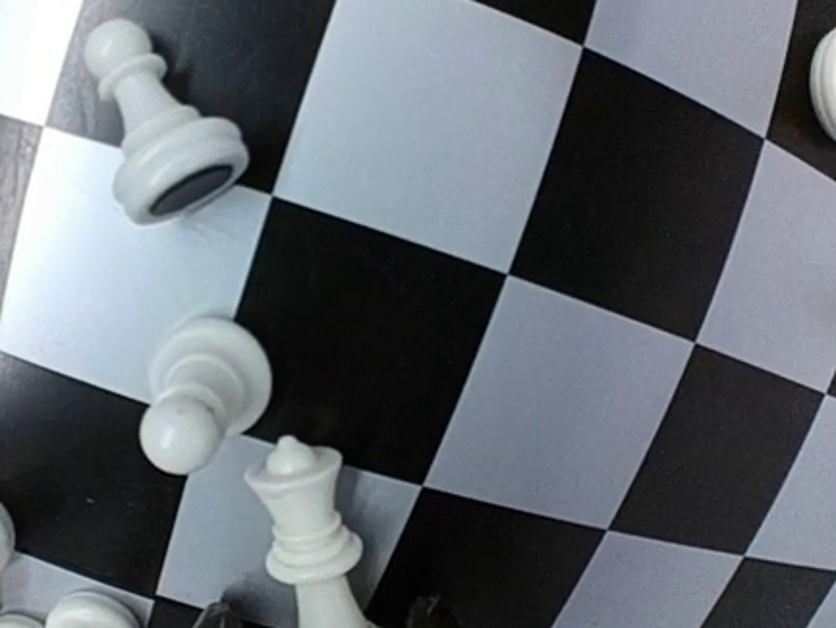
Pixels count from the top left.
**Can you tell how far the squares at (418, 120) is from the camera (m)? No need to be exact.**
0.08 m

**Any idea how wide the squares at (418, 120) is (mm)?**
31 mm

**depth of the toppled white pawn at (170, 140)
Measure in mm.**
66 mm

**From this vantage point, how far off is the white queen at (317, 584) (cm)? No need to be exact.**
8 cm

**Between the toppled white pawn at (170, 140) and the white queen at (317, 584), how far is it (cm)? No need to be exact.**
6 cm

